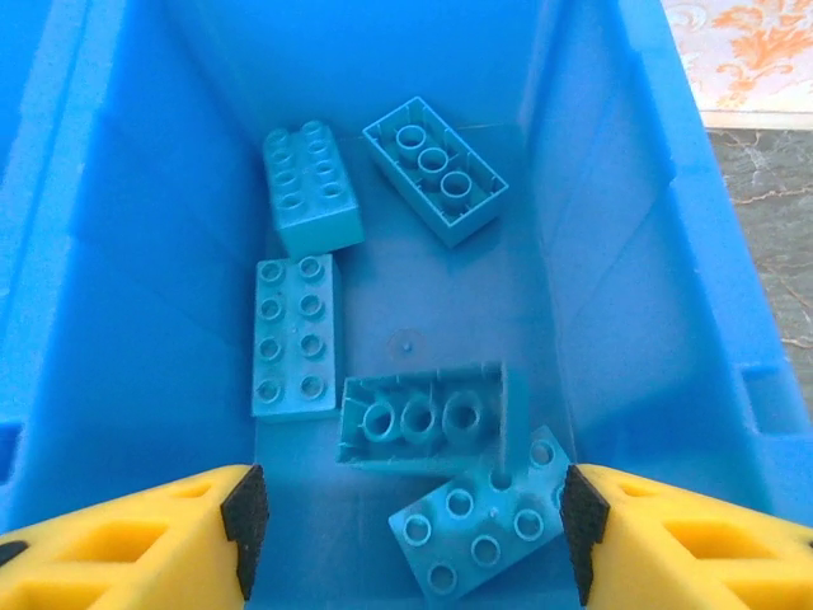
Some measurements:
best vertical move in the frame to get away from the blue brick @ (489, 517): up
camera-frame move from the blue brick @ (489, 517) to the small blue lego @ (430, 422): 2.0 centimeters left, 3.2 centimeters up and 0.0 centimeters forward
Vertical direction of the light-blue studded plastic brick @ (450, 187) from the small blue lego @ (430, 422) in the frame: up
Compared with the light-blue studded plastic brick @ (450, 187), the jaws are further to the left in the image.
